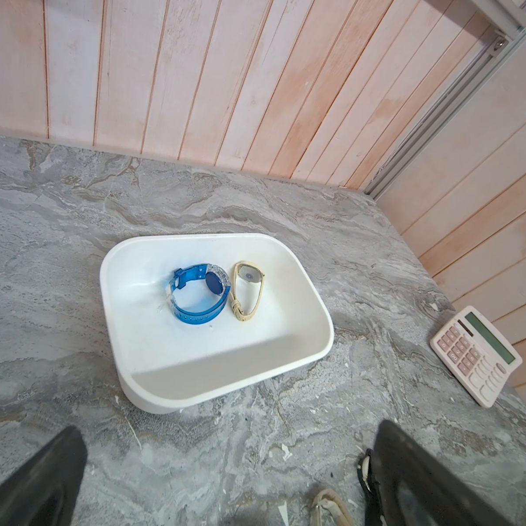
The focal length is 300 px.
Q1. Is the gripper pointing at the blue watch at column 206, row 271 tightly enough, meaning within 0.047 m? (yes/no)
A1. No.

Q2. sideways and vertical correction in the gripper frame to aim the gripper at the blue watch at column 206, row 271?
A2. Left 0.03 m, down 0.08 m.

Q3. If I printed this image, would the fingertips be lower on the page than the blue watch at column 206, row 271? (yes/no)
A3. Yes.

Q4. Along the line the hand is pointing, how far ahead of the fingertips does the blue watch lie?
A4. 0.25 m.

